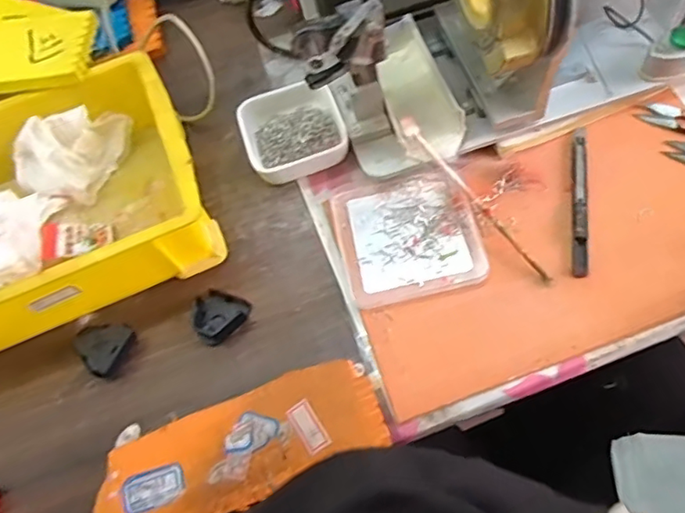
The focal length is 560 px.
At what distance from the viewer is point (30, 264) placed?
467 millimetres

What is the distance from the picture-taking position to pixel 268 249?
1.517ft

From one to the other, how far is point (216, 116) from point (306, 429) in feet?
0.988

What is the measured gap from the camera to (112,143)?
0.508 m

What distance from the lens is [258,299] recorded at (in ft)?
1.450

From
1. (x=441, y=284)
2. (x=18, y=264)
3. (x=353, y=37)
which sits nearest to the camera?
(x=353, y=37)

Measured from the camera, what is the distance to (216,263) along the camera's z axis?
454 mm

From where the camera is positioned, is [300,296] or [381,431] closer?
[381,431]

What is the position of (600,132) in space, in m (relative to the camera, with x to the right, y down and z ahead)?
(0.217, -0.104, 0.446)

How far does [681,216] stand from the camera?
0.408m

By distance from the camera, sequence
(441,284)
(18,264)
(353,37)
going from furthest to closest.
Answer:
(18,264), (441,284), (353,37)

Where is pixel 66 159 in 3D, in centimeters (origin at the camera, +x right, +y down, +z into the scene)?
(-21.9, -7.9, 48.1)

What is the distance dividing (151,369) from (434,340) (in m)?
0.209

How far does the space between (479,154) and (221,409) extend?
27.9 centimetres

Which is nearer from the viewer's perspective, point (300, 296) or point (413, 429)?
point (413, 429)

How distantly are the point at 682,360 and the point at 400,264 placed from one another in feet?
0.999

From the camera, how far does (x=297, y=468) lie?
0.376 metres

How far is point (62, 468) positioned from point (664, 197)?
48.5 centimetres

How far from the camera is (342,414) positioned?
15.01 inches

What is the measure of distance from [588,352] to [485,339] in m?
0.073

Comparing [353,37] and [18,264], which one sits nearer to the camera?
[353,37]

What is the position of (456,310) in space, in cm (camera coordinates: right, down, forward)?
(8.4, 3.9, 40.4)

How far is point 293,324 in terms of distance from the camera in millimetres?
426
